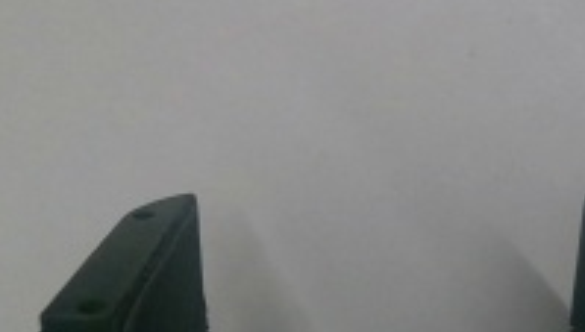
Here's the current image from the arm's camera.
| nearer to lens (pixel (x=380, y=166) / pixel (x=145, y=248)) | Pixel (x=145, y=248). |
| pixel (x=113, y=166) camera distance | 13.5 centimeters. |
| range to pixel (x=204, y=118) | 13.9 centimeters. |
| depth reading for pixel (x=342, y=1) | 15.2 centimeters. |
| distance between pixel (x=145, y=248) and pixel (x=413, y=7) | 9.5 centimeters. |
